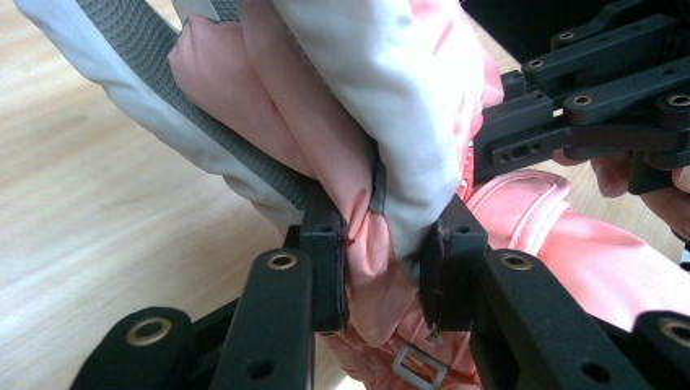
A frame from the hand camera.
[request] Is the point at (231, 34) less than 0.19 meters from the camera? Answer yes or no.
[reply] Yes
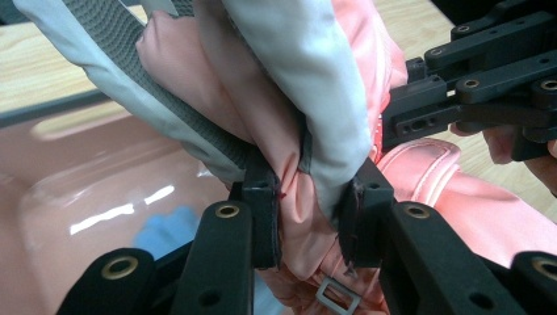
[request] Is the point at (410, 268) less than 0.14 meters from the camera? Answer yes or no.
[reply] Yes
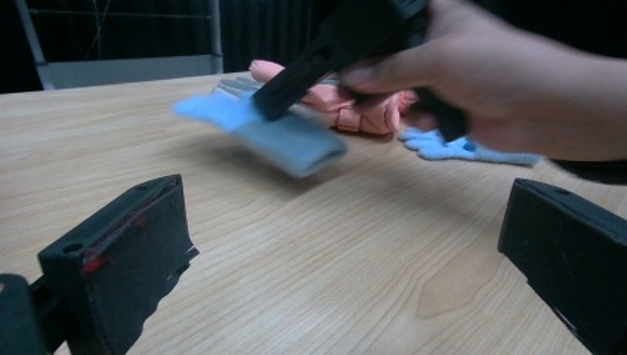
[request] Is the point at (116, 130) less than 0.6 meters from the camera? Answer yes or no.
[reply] Yes
